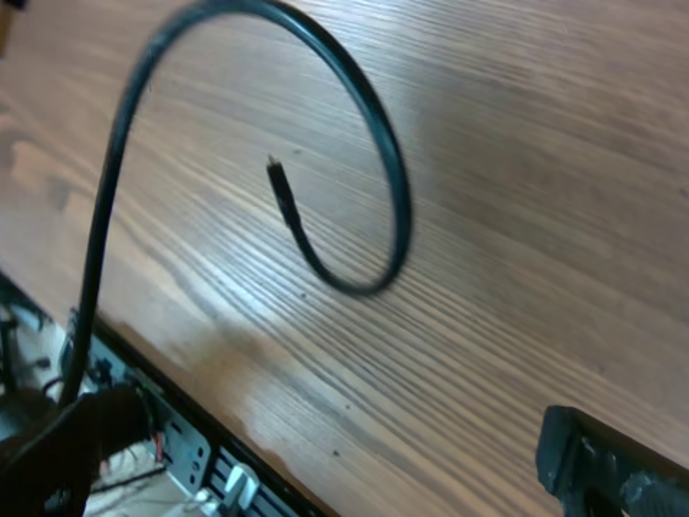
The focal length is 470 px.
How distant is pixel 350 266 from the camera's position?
0.338 m

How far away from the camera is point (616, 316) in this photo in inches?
10.15

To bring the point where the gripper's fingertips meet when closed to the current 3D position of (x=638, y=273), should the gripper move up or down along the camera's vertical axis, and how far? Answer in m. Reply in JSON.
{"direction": "up", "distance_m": 0.027}

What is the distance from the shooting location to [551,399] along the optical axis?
28.1 cm

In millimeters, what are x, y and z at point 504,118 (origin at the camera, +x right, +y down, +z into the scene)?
(92, -81, 272)

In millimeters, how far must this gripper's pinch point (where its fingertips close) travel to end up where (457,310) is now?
222

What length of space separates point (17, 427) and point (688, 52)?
1.594ft

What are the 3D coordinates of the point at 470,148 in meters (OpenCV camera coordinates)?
(0.076, -0.066, 0.284)

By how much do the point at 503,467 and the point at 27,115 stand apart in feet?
2.003

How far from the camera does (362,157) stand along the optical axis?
0.321 meters

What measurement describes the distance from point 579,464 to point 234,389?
372mm

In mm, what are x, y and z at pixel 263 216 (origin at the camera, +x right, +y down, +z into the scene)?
(-65, -34, 372)

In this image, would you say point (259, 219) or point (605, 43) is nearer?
point (605, 43)

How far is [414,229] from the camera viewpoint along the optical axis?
309 millimetres

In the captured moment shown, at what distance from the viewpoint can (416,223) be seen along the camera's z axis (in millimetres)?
308

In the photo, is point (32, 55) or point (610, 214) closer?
point (610, 214)

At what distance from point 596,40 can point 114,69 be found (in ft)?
1.347

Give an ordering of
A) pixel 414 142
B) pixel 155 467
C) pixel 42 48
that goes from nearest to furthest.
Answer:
pixel 414 142
pixel 155 467
pixel 42 48

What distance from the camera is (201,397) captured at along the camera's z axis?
44.5 centimetres

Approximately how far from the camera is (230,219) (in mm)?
391

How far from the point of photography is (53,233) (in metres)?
0.539

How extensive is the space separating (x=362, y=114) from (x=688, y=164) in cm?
18.1

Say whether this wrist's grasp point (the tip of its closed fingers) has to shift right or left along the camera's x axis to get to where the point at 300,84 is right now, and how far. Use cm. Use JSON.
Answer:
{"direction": "left", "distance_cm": 2.8}

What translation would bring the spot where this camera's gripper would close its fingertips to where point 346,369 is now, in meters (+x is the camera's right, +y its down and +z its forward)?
(0.005, 0.050, 0.259)

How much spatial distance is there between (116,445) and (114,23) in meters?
0.391

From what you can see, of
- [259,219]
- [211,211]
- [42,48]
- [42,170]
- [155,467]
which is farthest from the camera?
[42,170]

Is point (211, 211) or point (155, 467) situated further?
point (155, 467)
